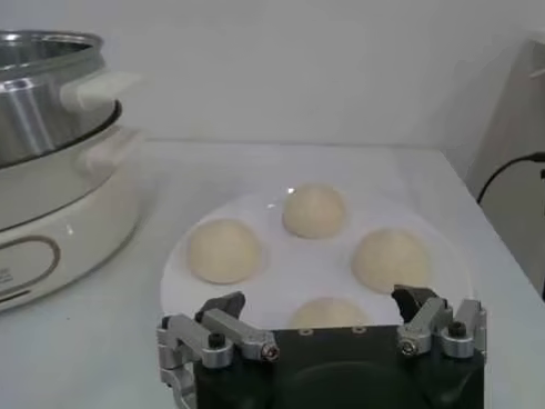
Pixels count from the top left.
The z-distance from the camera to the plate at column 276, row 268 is forty-two centimetres.
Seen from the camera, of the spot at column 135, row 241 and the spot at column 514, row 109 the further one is the spot at column 514, row 109.
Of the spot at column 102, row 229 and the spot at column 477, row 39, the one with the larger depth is the spot at column 477, row 39.
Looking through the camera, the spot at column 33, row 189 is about thirty-four centimetres away.
